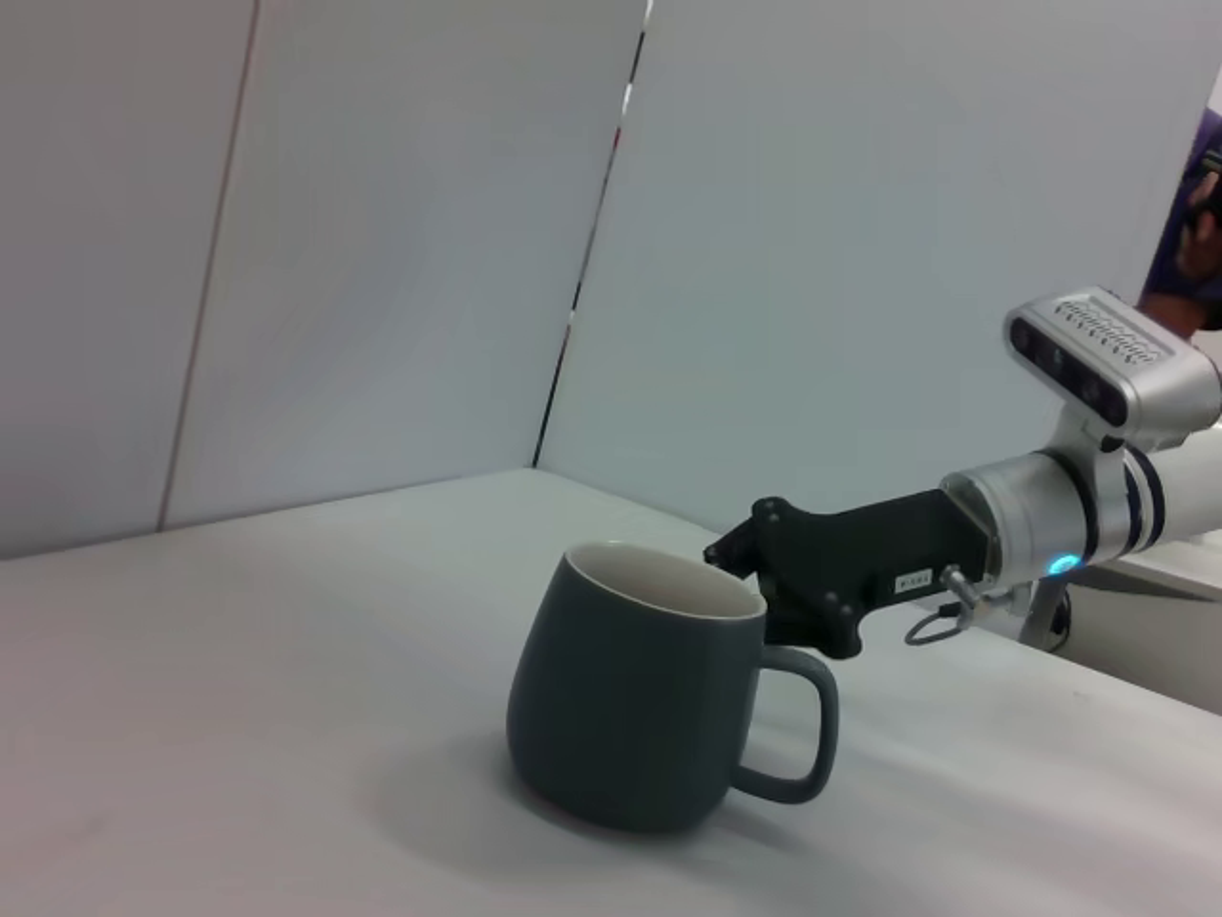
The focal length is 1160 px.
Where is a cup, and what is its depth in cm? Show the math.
Pixel: (646, 654)
Edge pixels: (643, 831), (715, 569)
Size in the image = sqrt((715 - 643)^2 + (831 - 569)^2) = 272 px
True size ≈ 10.8 cm
Depth = focal length * true size / size in the image = 1160 * 10.8 / 272 = 46.1 cm
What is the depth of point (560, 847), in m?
0.41
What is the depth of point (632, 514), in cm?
92.0
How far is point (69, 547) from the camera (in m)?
0.56
